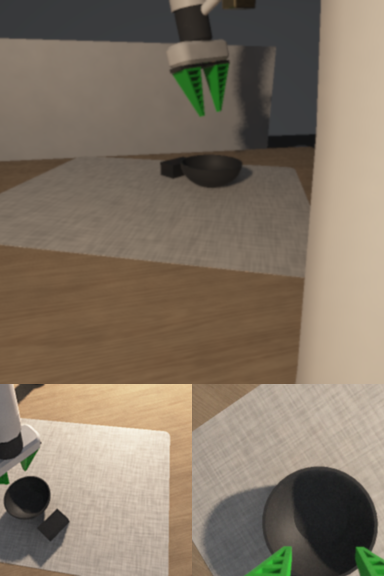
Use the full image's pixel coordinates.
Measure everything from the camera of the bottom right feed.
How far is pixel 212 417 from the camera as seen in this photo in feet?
0.904

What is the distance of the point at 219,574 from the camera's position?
28.2cm

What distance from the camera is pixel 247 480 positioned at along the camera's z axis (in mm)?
271

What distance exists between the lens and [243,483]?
0.893ft

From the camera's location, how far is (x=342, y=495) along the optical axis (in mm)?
246

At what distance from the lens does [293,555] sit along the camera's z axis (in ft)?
0.801

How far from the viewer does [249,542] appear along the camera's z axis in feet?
0.899

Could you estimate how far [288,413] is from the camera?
0.851 ft

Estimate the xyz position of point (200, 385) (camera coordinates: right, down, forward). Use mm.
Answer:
(-97, -105, 276)

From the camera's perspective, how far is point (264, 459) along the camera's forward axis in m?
0.267
